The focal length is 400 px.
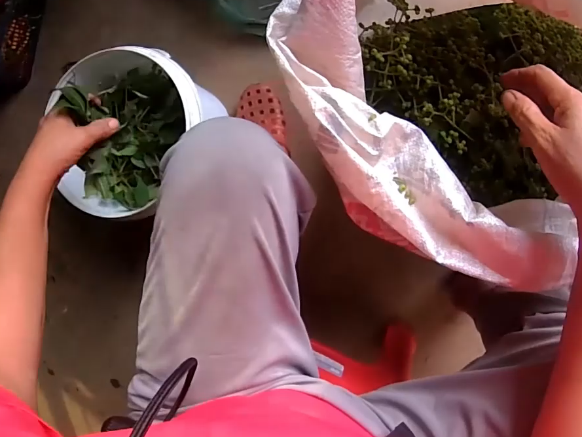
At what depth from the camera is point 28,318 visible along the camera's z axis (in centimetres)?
28.1

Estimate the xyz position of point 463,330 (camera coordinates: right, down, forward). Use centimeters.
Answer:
(31.7, 18.2, 65.1)

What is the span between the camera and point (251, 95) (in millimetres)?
701

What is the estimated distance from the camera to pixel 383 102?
1.476ft

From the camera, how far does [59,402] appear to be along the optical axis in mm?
901

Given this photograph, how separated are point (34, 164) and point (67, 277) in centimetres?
63.3

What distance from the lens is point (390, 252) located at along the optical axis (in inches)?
28.61

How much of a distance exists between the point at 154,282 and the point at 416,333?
1.914 feet

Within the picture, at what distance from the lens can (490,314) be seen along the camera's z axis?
0.494 meters

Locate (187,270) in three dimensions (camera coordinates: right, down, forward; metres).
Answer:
(-0.083, 0.041, 0.313)

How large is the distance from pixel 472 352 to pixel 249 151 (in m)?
0.540

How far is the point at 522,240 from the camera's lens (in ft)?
0.978

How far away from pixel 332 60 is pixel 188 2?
53.3cm

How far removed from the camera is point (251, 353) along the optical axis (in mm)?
351

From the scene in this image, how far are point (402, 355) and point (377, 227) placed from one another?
34.9 centimetres

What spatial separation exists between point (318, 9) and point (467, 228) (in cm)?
21.1

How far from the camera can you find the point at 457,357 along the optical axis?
0.661 m

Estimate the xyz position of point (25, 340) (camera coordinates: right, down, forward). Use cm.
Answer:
(-21.9, 9.9, 27.0)
